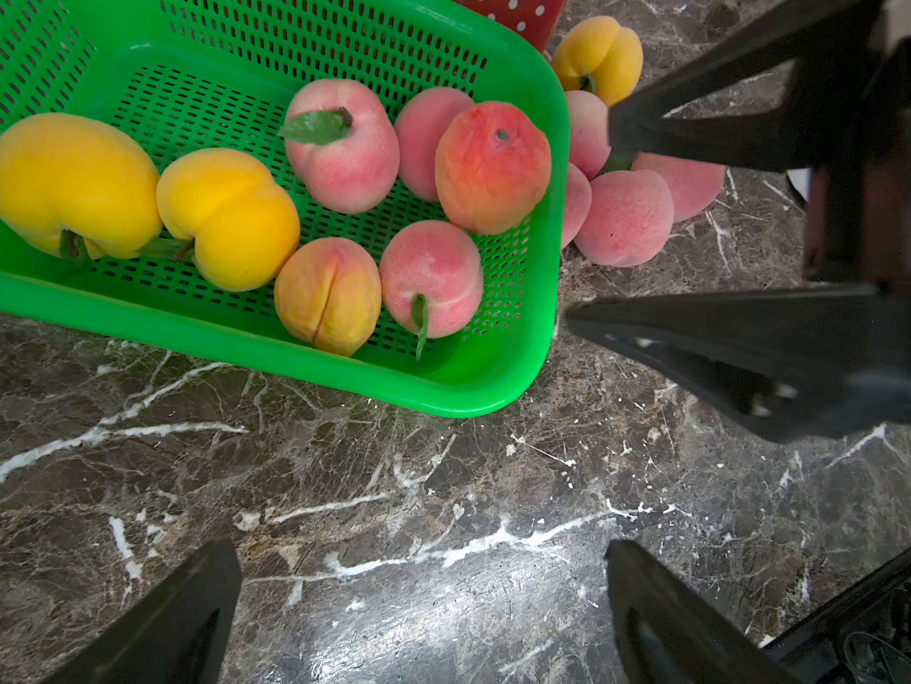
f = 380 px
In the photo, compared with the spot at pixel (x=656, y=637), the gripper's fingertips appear higher.
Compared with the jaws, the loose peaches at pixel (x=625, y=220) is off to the right.
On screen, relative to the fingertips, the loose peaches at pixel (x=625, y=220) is higher.
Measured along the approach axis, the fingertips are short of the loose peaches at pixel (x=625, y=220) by 0.257 metres.
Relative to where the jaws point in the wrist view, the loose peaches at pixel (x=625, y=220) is 0.030 metres up.
